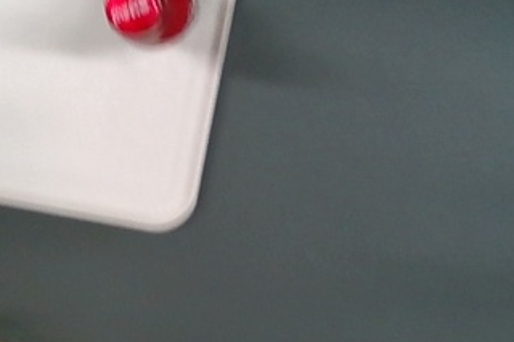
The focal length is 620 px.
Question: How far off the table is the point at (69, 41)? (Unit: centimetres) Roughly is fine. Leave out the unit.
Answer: 0

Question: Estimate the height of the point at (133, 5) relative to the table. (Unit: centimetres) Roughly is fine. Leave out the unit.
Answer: 18

